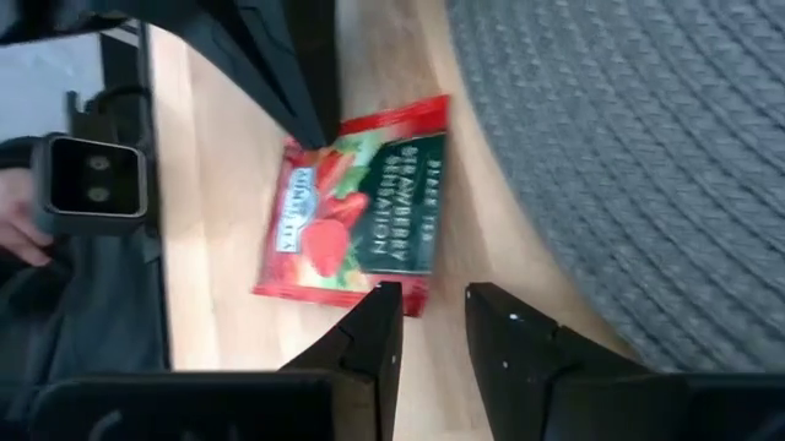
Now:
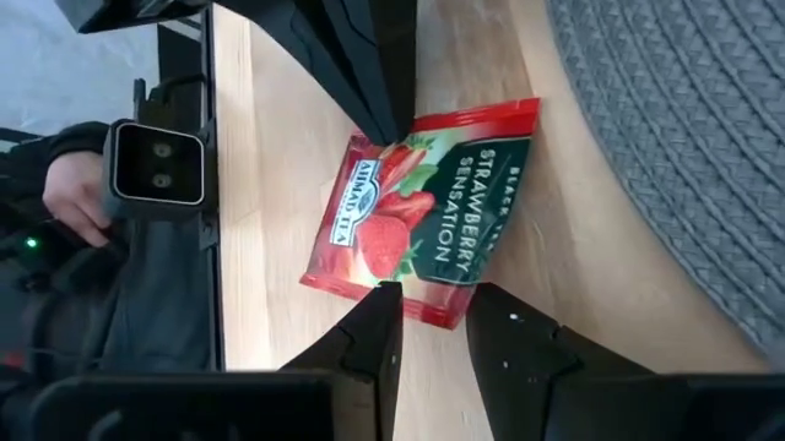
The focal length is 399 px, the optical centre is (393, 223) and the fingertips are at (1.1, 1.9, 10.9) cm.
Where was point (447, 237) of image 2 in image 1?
[382, 231]
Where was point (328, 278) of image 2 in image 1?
[278, 284]
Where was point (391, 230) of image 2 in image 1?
[332, 232]
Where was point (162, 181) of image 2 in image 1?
[99, 195]
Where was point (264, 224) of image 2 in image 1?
[207, 234]
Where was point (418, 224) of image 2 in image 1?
[356, 223]
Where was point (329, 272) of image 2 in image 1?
[278, 278]
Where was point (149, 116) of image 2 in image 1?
[83, 129]
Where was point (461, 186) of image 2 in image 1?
[392, 184]
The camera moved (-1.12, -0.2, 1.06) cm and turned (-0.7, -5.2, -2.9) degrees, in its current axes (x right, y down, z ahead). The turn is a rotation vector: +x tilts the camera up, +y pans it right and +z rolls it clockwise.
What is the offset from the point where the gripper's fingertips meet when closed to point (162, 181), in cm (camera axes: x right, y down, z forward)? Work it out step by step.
Same point in image 1: (99, 195)
Lens distortion: small
Corrected for the turn = (99, 195) rotated by (0.7, 5.2, 2.9) degrees = (153, 179)
Disparity in x = 153 − 162 = -9 px, too small to triangulate
Depth ≈ 20.9 cm
Right of the camera = (x − centre x) × depth ÷ focal length = (162 − 393) × 20.9 ÷ 399 = -12.1 cm
Down from the camera = (y − centre y) × depth ÷ focal length = (181 − 223) × 20.9 ÷ 399 = -2.2 cm
From the fingertips = (right, down, depth) − fingertips = (-12.1, -2.2, 20.9) − (1.1, 1.9, 10.9) = (-13.2, -4.1, 10.0) cm
Between the fingers? no
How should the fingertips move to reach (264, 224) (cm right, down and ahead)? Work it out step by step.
Same point in image 1: (207, 234)
Lens distortion: small
Corrected for the turn = (207, 234) rotated by (0.7, 5.2, 2.9) degrees = (249, 221)
Disparity in x = 249 − 264 = -15 px
Pixels from centre = 249 − 393 = -144 px
Depth = (focal length × move right − pixels from centre × move ahead) ÷ disparity = (399 × (-1.12) − (-144) × 1.06) ÷ (-15) = (-446.88 − (-152.64)) ÷ (-15) = -294.24 ÷ (-15) = 19.6 cm
Right of the camera = (x − centre x) × depth ÷ focal length = (264 − 393) × 19.6 ÷ 399 = -6.3 cm
Down from the camera = (y − centre y) × depth ÷ focal length = (224 − 223) × 19.6 ÷ 399 = 0.0 cm
From the fingertips = (right, down, depth) − fingertips = (-6.3, 0.0, 19.6) − (1.1, 1.9, 10.9) = (-7.4, -1.9, 8.7) cm
Between the fingers? no
